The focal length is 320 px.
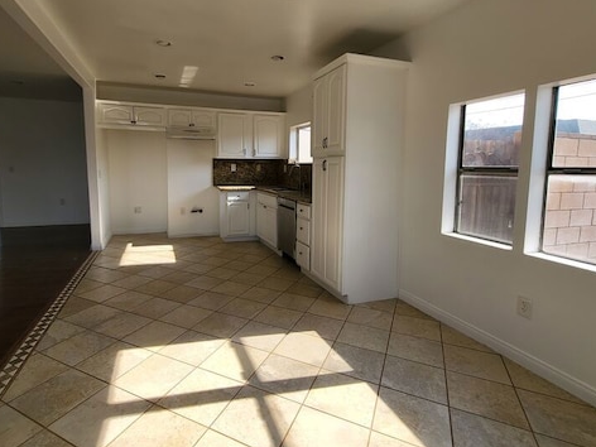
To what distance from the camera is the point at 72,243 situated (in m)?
4.76

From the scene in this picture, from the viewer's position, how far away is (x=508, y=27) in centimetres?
213

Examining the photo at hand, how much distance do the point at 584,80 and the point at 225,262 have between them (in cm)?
369

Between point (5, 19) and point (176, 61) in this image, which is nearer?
point (5, 19)

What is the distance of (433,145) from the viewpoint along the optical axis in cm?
276

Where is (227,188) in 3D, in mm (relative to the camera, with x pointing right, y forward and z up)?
(-1168, 5071, 586)

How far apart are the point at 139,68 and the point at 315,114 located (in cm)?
243

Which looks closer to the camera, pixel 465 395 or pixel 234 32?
pixel 465 395

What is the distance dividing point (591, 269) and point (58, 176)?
25.2ft

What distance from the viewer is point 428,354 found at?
7.75ft

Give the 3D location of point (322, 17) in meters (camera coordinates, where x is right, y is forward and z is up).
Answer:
(0.19, 2.51, 1.70)

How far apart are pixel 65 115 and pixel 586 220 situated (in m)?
7.65

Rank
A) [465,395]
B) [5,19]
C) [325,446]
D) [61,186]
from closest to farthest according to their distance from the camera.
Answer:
1. [325,446]
2. [465,395]
3. [5,19]
4. [61,186]

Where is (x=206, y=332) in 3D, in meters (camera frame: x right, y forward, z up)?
(-0.72, 2.47, -0.82)

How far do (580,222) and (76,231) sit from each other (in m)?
6.74

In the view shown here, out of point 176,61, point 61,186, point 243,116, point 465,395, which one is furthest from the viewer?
point 61,186

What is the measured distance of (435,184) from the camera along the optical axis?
2797mm

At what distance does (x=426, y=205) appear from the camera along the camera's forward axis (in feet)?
9.54

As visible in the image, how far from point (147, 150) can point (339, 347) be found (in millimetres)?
4618

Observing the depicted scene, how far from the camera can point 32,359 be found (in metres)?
2.01

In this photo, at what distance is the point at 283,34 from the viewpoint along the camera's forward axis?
2.83m

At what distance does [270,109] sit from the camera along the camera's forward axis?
5562 millimetres

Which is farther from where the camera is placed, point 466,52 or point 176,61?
point 176,61
